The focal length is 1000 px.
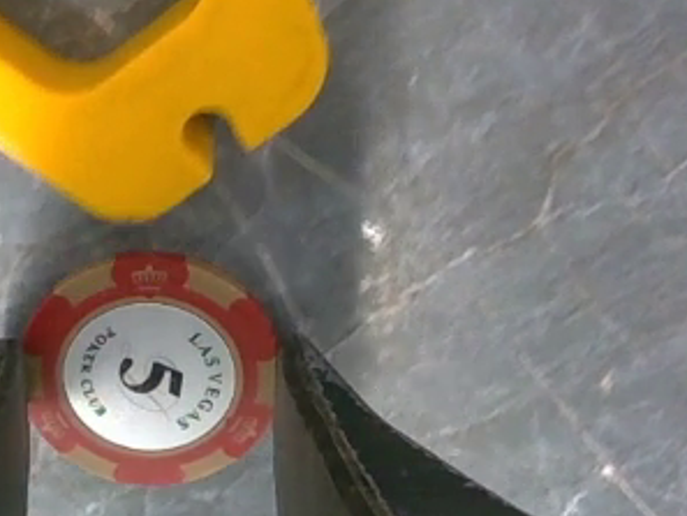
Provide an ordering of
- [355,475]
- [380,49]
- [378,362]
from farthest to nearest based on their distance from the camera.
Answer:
1. [378,362]
2. [380,49]
3. [355,475]

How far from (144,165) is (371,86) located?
34 mm

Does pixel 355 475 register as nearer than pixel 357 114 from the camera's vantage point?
Yes

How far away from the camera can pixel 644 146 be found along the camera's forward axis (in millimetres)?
146

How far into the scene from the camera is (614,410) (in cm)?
16.5

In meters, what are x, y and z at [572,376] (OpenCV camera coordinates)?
(0.034, 0.018, 0.161)

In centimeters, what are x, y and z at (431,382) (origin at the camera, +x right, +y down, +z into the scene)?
(1.3, 1.9, 15.8)

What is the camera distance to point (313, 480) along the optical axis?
0.100m

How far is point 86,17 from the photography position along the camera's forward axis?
127 millimetres

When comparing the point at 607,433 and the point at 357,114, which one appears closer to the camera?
the point at 357,114

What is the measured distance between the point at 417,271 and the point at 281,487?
0.039 m

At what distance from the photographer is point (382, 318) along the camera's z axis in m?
0.152

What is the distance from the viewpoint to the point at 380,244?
0.147 metres

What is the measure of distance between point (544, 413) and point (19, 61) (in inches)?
3.80

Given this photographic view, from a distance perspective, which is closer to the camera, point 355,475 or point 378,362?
point 355,475

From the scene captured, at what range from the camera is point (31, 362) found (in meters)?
0.143

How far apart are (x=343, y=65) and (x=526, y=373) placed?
0.186ft

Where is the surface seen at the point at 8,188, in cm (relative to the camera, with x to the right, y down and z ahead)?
(-4.7, -1.0, 13.6)

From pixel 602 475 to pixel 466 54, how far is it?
0.074m

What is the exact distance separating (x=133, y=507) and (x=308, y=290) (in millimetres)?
48

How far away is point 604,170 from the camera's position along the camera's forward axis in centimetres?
14.7

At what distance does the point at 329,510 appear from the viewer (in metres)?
0.090

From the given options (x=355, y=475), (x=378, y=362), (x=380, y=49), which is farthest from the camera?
(x=378, y=362)
